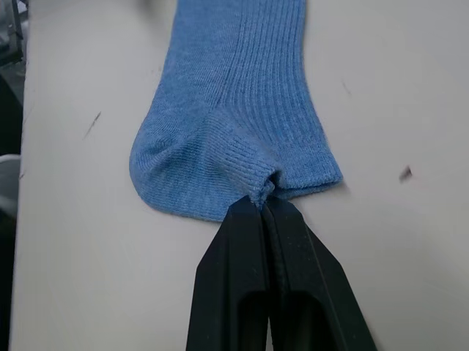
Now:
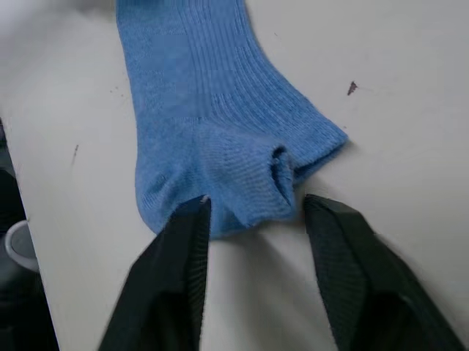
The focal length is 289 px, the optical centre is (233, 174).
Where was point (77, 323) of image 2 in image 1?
[39, 307]
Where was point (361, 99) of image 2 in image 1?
[412, 189]
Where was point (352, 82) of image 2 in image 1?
[408, 168]
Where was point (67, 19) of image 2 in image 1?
out of view
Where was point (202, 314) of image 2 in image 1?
on the gripper
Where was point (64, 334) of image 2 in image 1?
[22, 314]
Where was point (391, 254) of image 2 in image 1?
on the gripper
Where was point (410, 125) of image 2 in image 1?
[454, 237]
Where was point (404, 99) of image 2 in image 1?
[457, 206]
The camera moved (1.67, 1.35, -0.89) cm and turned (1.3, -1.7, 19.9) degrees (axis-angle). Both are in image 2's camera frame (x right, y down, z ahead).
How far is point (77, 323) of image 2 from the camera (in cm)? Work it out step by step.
Same point in image 1: (39, 307)
Lens distortion: small
Without the rotation = (39, 307) rotated by (-1.3, 1.7, -19.9) degrees = (106, 369)
Parallax in y = 369 - 323 = 46 px
Pixels from centre = 369 - 174 = 195 px
Depth = (focal length * move down - pixels from centre * move ahead) / parallax = (289 * 1.35 - 195 * (-0.89)) / 46 = (390.15 - (-173.55)) / 46 = 563.7 / 46 = 12.3 cm
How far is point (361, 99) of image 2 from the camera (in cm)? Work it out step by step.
Same point in image 1: (412, 189)
Lens distortion: small
Without the rotation = (412, 189) rotated by (-1.3, 1.7, -19.9) degrees = (419, 131)
Parallax in x = 419 - 361 = 58 px
Pixels from centre = 419 - 233 = 186 px
Depth = (focal length * move right - pixels from centre * move ahead) / parallax = (289 * 1.67 - 186 * (-0.89)) / 58 = (482.63 - (-165.54)) / 58 = 648.17 / 58 = 11.2 cm
